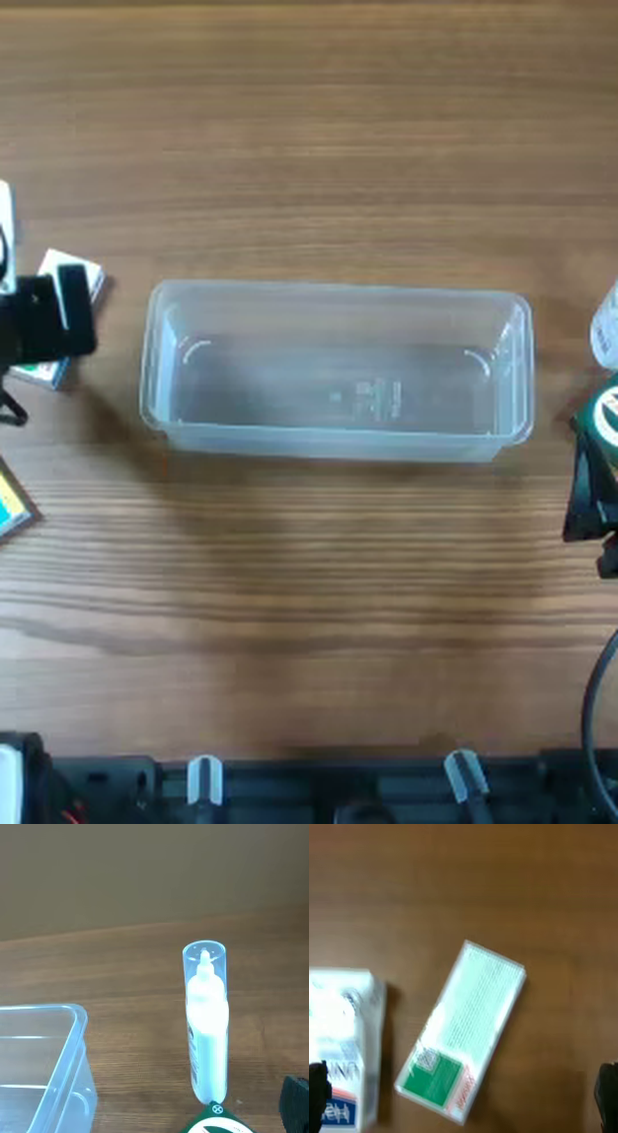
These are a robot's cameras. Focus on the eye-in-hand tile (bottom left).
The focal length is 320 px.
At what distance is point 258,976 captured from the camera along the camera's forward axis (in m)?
0.42

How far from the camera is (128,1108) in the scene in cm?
28.6

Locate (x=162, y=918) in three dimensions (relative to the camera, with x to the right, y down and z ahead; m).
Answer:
(0.014, -0.113, 0.603)

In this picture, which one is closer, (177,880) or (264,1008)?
(264,1008)

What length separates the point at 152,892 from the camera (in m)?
0.57

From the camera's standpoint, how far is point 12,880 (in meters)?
0.57

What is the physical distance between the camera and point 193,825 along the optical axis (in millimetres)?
511

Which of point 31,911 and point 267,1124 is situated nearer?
point 267,1124

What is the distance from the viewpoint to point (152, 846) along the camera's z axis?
53.1 cm

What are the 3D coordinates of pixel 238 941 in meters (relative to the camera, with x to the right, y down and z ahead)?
(0.130, -0.057, 0.505)

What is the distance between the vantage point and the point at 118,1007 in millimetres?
411

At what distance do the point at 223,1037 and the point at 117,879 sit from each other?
1.355 feet

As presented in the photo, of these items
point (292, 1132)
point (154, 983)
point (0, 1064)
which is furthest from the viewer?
point (154, 983)

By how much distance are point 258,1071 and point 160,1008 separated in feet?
0.46

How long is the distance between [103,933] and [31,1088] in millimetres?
342

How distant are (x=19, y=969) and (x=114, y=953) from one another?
164mm

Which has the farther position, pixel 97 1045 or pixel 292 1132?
pixel 97 1045

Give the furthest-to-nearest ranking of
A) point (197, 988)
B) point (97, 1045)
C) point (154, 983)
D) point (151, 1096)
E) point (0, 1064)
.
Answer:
1. point (154, 983)
2. point (97, 1045)
3. point (0, 1064)
4. point (151, 1096)
5. point (197, 988)

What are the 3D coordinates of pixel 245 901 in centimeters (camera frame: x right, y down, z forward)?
(16.2, -13.8, 58.1)

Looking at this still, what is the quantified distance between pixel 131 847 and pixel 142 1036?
334 mm

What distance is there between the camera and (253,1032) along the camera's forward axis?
1.126 feet

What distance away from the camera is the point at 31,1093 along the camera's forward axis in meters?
0.31

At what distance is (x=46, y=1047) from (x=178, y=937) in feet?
1.05
